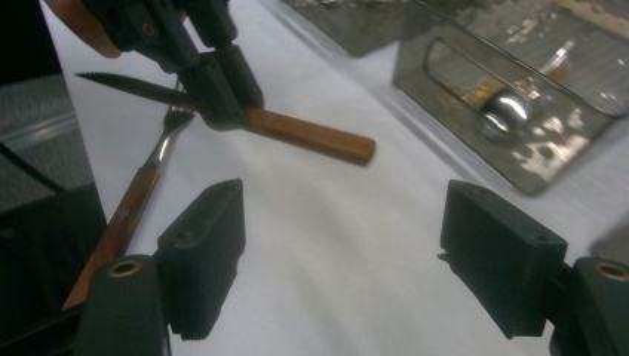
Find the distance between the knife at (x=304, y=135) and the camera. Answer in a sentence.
The knife at (x=304, y=135) is at a depth of 175 mm.
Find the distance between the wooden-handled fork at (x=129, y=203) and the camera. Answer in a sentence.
The wooden-handled fork at (x=129, y=203) is at a depth of 207 mm.
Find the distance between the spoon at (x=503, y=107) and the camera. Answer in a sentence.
The spoon at (x=503, y=107) is at a depth of 253 mm.
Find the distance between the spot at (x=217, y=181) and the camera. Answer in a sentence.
The spot at (x=217, y=181) is at a depth of 226 mm.
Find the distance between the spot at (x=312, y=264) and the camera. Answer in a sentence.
The spot at (x=312, y=264) is at a depth of 192 mm.
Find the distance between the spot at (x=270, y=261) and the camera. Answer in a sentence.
The spot at (x=270, y=261) is at a depth of 193 mm.
